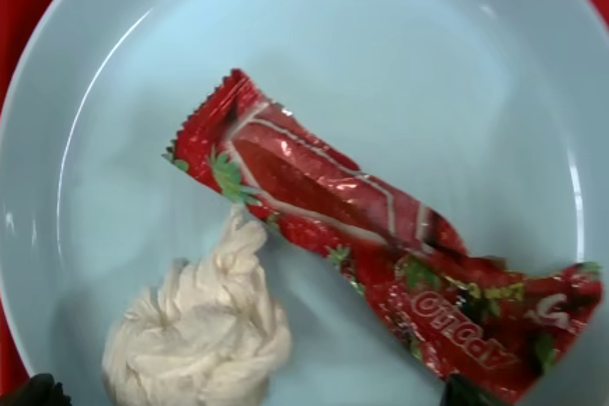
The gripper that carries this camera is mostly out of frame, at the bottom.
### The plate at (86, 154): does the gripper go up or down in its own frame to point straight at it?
up

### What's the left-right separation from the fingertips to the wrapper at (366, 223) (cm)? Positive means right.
2.9

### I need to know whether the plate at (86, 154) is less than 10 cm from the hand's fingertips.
yes

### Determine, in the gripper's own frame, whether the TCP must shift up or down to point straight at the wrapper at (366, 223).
up

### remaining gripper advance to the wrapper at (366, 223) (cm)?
3.4

